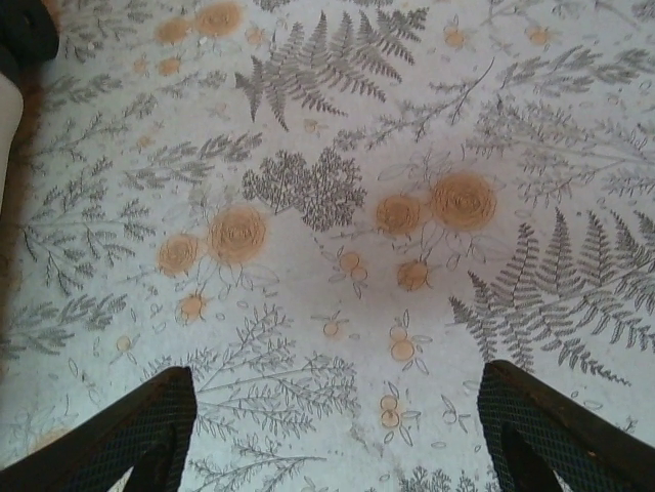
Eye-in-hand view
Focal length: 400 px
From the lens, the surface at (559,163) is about 247 mm away.
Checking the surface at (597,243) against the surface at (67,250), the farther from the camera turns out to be the surface at (67,250).
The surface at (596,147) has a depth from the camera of 247 mm.
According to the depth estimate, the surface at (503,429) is 83 mm from the camera.
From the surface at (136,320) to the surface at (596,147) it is 309 mm.
